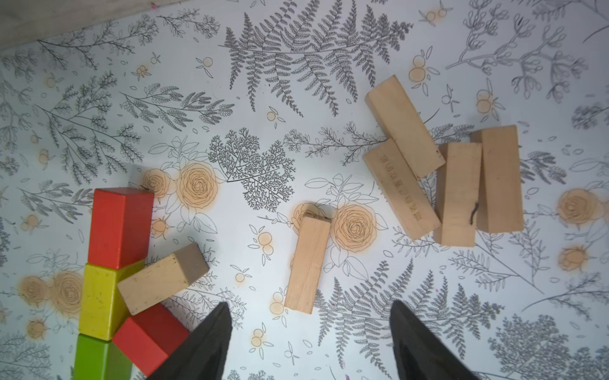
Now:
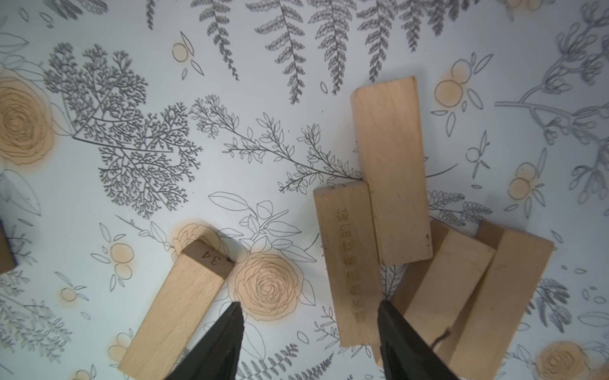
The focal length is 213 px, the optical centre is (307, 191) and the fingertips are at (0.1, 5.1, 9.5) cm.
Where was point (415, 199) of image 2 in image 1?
[421, 134]
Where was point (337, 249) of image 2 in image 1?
[388, 179]
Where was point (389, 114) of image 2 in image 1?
[389, 98]
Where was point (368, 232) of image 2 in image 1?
[402, 163]
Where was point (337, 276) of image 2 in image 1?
[394, 195]
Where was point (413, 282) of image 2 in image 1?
[441, 183]
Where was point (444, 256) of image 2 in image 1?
[452, 158]
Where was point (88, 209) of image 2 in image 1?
[242, 219]
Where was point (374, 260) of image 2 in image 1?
[412, 177]
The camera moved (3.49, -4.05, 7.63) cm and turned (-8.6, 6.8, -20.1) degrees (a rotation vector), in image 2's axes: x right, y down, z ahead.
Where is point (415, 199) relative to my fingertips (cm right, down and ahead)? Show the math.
Match in image 1: (421, 134)
Lens distortion: small, but non-square pixels can throw off triangulation
Depth: about 9.8 cm
Right of the camera = (x - centre x) * depth / focal length = (415 - 307) * 9.8 / 213 = 5.0 cm
Down from the camera = (y - centre y) * depth / focal length = (199 - 191) * 9.8 / 213 = 0.4 cm
From the fingertips = (right, down, depth) - fingertips = (5.0, 0.4, 9.8) - (0.1, 5.1, 9.5) = (4.9, -4.7, 0.3) cm
Between the fingers? no
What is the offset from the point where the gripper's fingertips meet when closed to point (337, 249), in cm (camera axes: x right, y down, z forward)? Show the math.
Match in image 1: (388, 179)
Lens distortion: small
Without the rotation = (388, 179) rotated by (8.6, -6.8, 20.1) degrees = (366, 172)
Shift in y = 172 - 249 = -77 px
Pixels from centre = 172 - 191 = -19 px
Depth = (focal length * move down - pixels from centre * move ahead) / shift = (213 * (-4.05) - (-19) * 7.63) / (-77) = (-862.65 - (-144.97)) / (-77) = -717.68 / (-77) = 9.3 cm
Right of the camera = (x - centre x) * depth / focal length = (337 - 307) * 9.3 / 213 = 1.3 cm
Down from the camera = (y - centre y) * depth / focal length = (249 - 191) * 9.3 / 213 = 2.5 cm
From the fingertips = (right, down, depth) - fingertips = (1.3, 2.5, 9.3) - (0.1, 5.1, 9.5) = (1.2, -2.6, -0.2) cm
Between the fingers? no
